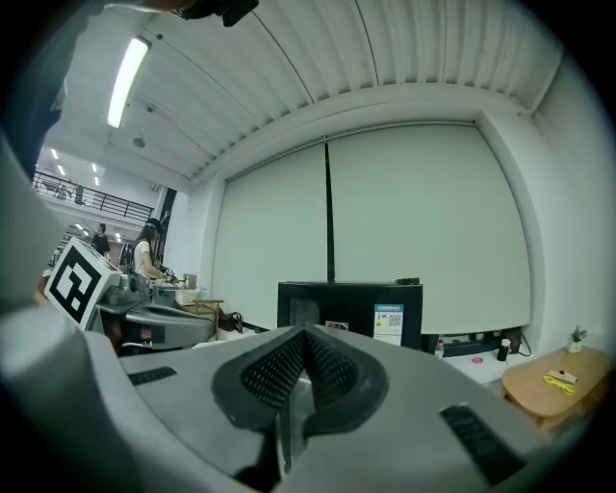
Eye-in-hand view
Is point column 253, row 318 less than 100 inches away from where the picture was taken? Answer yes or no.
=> yes
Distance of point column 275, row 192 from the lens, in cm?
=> about 152.8 centimeters
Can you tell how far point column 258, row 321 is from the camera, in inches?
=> about 55.2 inches
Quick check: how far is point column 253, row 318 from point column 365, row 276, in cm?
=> about 121.5 centimeters
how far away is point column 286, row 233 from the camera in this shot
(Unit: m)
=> about 1.397 meters
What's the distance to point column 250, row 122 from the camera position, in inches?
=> about 54.3 inches
